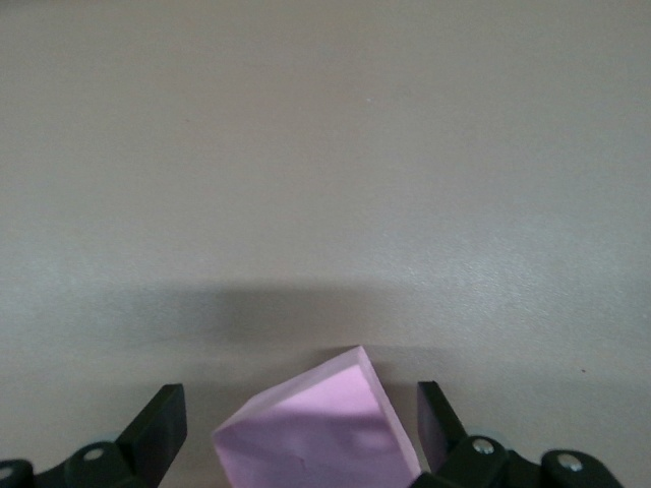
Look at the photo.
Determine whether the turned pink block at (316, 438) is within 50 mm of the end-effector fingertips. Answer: Yes.
